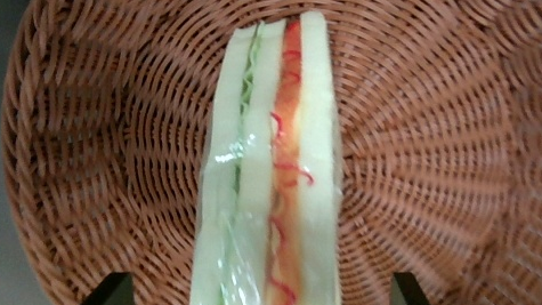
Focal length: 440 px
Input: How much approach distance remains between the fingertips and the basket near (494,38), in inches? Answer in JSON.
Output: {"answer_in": 2.8}
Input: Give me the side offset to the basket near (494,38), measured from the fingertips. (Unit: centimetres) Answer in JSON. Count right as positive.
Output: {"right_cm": 10.2}
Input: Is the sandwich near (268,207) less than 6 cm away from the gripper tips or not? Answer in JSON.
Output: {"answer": true}
